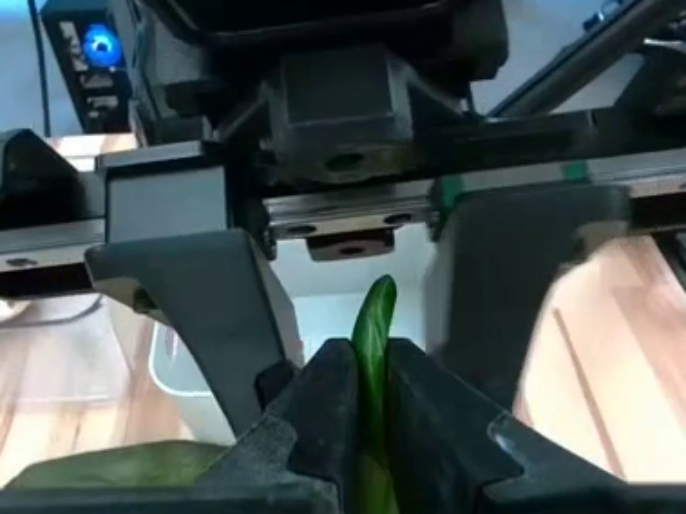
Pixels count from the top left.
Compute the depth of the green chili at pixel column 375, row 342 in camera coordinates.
Approximately 0.101 meters.
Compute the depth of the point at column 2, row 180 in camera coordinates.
Approximately 0.097 meters.
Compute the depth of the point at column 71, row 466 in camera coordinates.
Approximately 0.313 meters.
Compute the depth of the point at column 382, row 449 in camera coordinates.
Approximately 0.095 meters.
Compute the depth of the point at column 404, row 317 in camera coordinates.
Approximately 0.410 meters.
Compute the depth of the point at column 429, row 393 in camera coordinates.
Approximately 0.081 meters.
